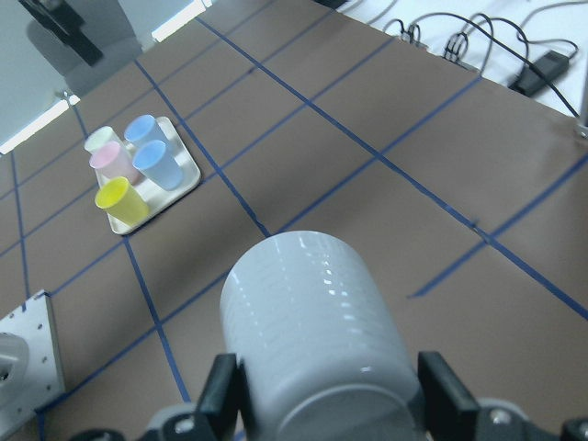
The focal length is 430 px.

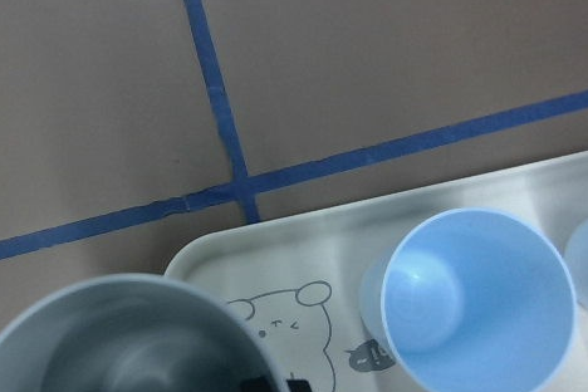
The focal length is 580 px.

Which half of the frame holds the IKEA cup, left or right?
right
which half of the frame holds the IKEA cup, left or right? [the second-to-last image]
left
